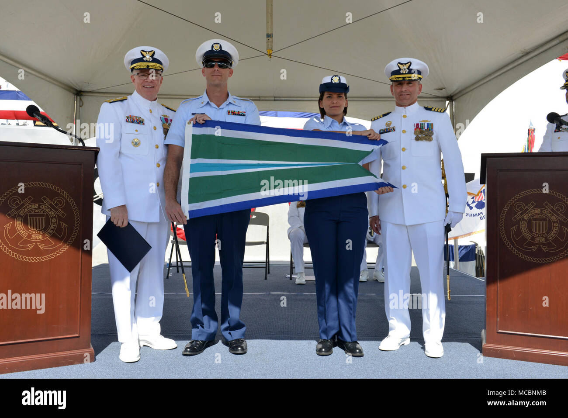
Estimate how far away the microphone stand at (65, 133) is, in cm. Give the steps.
Edge pixels: (40, 119), (85, 144)
Physical size across the view ≈ 30.9 cm
Size in pixels = √((85 − 40)² + (144 − 119)²) = 51 px
Focal length ≈ 460 px
Distance = focal length × physical size / size in pixels = 460 × 30.9 / 51 = 278.7 cm
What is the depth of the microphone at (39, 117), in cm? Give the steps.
Edge pixels: (28, 105), (54, 127)
Physical size across the view ≈ 20.2 cm
Size in pixels = √((54 − 28)² + (127 − 105)²) = 34 px
Distance = focal length × physical size / size in pixels = 460 × 20.2 / 34 = 273.3 cm
